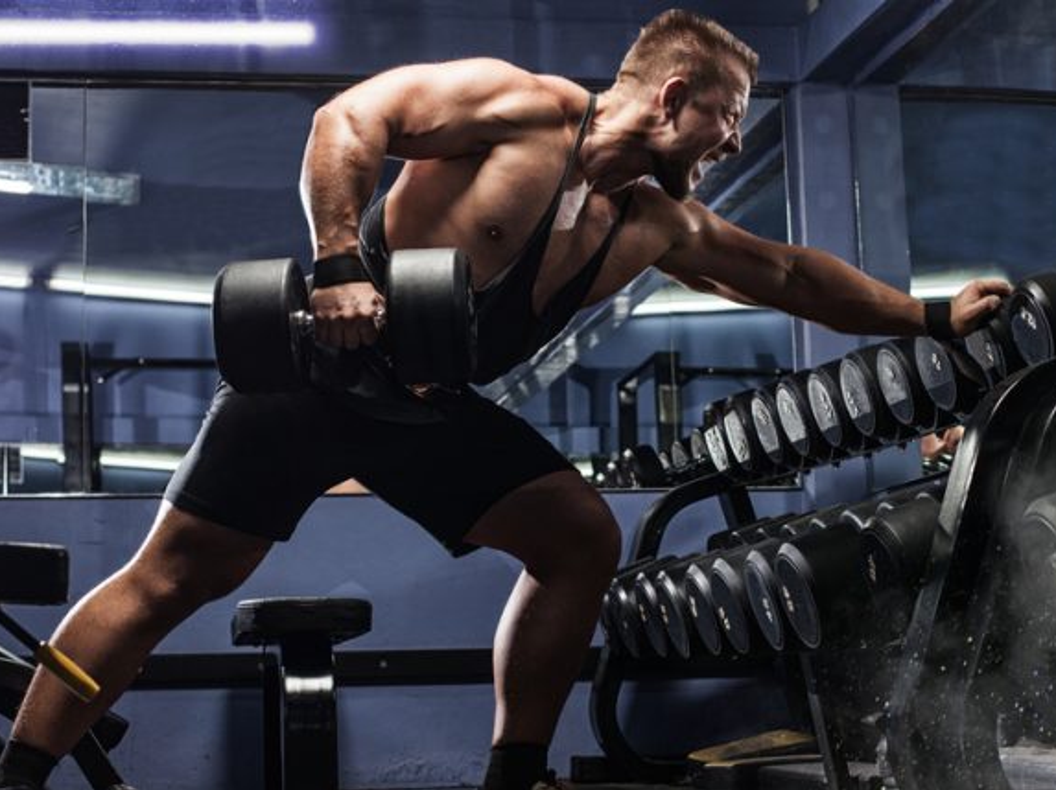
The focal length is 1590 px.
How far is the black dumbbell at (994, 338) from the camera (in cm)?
280.5
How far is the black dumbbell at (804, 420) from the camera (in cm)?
356.6
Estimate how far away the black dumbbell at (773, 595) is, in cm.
302.3
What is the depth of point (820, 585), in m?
2.828
